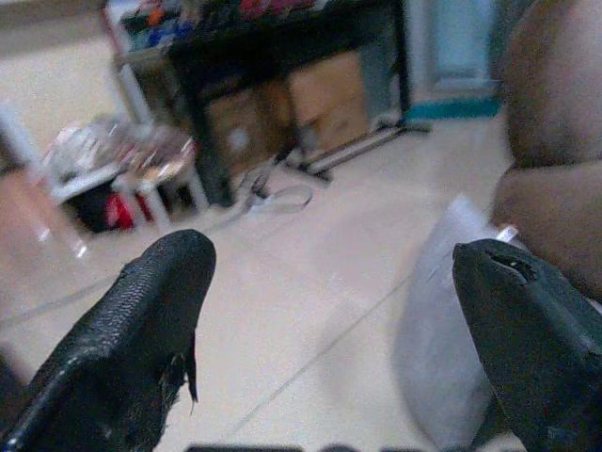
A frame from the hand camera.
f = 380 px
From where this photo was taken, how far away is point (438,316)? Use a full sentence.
In this image, the depth of point (438,316) is roughly 607 mm.

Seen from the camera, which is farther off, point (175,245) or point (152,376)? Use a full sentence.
Of point (175,245) and point (152,376), the more distant from the viewpoint is point (175,245).

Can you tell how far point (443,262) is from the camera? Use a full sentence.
In this image, the depth of point (443,262) is roughly 626 mm.

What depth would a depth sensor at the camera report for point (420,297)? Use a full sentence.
The z-distance from the camera to point (420,297) is 652 mm.

